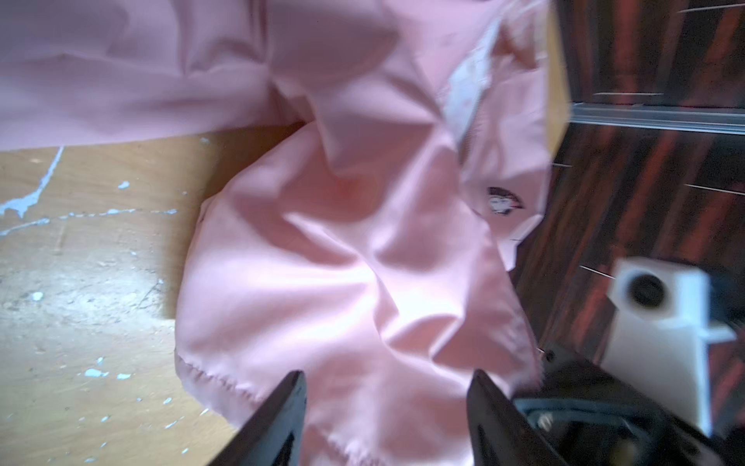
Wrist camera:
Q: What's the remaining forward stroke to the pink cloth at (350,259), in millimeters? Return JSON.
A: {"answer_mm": 58}
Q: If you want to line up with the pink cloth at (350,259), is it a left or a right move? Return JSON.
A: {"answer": "left"}
